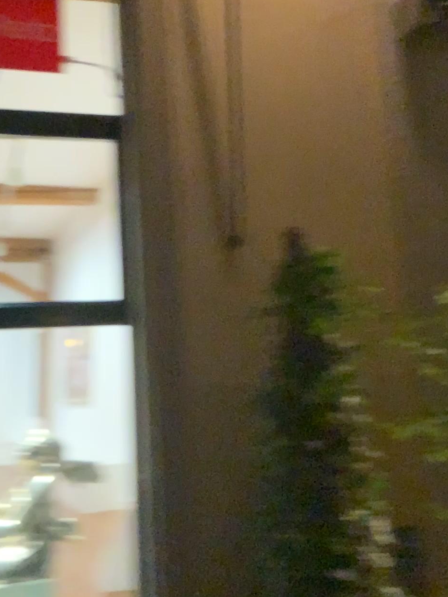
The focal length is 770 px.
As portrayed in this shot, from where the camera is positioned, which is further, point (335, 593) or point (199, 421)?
point (199, 421)

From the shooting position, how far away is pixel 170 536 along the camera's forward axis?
3133 millimetres

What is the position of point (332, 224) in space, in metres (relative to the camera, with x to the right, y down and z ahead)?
(0.48, -0.33, 3.44)

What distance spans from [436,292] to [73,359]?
1.70 m

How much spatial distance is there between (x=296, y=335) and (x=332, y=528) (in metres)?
0.74

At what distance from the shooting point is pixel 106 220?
10.6ft

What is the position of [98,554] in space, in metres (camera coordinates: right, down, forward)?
(-0.52, 1.07, 3.33)

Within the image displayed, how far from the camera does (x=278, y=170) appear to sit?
3.43 metres

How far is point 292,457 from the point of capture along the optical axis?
2914mm

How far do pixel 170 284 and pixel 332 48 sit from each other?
138 centimetres

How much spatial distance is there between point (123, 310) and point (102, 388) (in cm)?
34

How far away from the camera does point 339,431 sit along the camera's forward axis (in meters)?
2.91

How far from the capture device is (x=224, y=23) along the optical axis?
3436 mm

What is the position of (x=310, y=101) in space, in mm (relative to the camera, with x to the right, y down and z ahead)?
(403, -913, 3527)

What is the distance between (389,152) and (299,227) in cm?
63

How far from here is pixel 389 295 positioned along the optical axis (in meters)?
3.53

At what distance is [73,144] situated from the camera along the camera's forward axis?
3266mm

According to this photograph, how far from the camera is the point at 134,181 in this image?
10.9 feet

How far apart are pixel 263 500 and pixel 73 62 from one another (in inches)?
78.8
